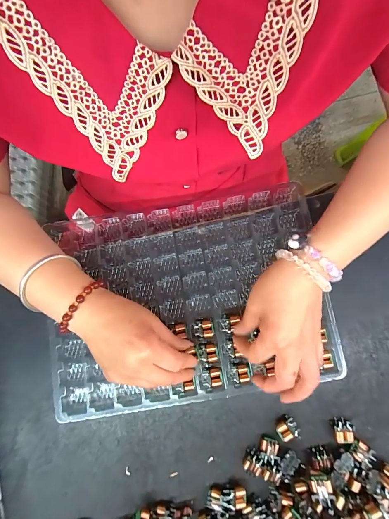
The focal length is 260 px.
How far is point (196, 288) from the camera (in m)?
0.310
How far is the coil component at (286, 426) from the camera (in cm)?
29.3
